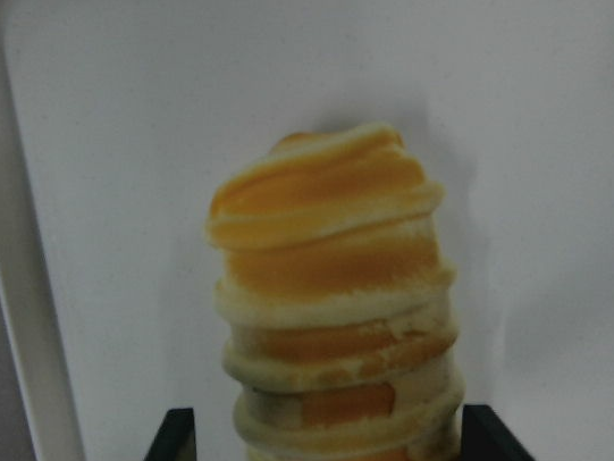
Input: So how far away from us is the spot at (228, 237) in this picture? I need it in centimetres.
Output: 13.1
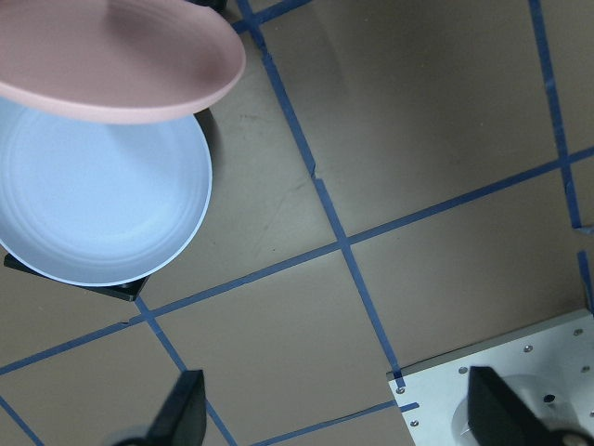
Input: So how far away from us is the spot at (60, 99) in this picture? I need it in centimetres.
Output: 22.9
